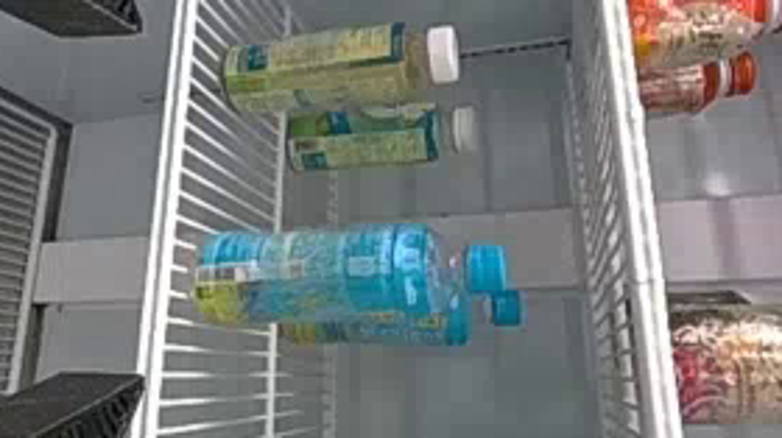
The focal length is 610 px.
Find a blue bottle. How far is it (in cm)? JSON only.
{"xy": [303, 277], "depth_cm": 38.4}
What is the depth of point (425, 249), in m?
0.376
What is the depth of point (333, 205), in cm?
72.2
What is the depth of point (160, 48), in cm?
71.0
